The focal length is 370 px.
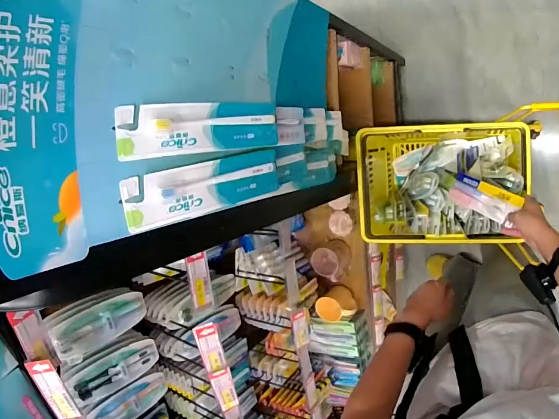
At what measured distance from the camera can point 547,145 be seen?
1064mm

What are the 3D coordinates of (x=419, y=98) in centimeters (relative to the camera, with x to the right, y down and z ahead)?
(52.9, -42.5, 129.1)

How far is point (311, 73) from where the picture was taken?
70.8cm

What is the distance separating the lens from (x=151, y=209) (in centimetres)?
40.7

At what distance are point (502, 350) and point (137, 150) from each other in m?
0.539

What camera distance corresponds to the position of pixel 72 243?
1.088ft

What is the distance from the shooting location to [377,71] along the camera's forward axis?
1.159m

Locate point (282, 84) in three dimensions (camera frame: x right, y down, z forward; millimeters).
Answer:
(1, -221, 635)

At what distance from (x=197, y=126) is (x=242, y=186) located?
0.344 feet

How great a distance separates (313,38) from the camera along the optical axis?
0.698 m

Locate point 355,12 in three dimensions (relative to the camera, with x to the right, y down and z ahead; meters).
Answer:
(0.284, -0.816, 1.345)

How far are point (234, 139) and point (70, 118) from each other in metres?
0.219

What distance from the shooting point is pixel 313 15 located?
27.10 inches

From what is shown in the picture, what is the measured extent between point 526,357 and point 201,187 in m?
0.483

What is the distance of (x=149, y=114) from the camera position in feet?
1.306

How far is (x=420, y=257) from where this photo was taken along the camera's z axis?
146.8cm
